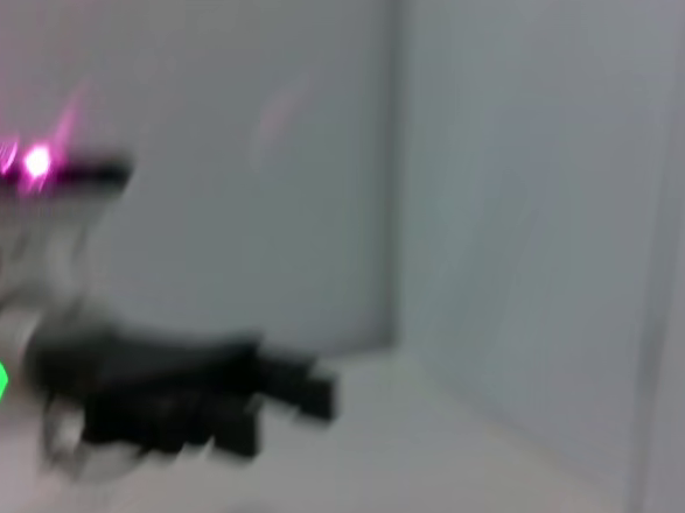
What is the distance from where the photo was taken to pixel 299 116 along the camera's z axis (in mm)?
725

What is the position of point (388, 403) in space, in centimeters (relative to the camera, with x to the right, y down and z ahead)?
(4.2, 13.6, 65.1)

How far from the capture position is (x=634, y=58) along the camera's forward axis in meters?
0.531

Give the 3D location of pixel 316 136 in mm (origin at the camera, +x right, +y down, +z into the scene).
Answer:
(-27, -126, 741)

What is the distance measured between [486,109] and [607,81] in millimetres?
139

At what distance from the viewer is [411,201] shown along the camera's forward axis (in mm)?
791

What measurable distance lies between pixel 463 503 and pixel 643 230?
0.802 ft

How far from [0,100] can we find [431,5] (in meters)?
0.421

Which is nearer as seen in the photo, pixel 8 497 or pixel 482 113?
pixel 8 497

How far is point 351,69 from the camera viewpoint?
28.82 inches

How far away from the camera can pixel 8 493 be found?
1.744 feet

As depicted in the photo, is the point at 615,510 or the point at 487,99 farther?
the point at 487,99

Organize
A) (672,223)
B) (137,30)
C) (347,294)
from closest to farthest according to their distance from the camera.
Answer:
(672,223), (137,30), (347,294)

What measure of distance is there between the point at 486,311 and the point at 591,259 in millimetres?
140

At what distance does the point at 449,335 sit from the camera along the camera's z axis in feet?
2.470

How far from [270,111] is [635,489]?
467 millimetres

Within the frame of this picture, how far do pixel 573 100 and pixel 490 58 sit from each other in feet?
0.363

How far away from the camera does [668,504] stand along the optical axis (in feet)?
1.707

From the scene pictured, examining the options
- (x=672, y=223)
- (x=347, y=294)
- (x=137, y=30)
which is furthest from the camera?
(x=347, y=294)

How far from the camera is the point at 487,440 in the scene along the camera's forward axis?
1.965 feet

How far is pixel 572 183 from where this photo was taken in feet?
1.958

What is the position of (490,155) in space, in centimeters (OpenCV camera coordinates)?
(14.2, -9.7, 67.6)
